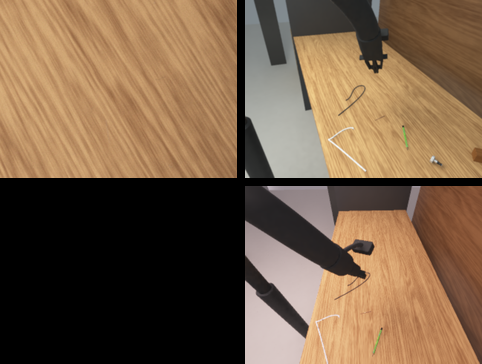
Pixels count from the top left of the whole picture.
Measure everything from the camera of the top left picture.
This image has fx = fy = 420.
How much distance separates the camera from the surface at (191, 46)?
roughly 14.9 inches

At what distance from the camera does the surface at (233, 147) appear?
roughly 13.7 inches

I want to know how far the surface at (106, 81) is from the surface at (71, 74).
roughly 1.2 inches

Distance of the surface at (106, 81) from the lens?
roughly 13.9 inches

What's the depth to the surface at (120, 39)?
roughly 14.5 inches

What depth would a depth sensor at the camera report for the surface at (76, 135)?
roughly 13.0 inches

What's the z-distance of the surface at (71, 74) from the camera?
roughly 13.8 inches

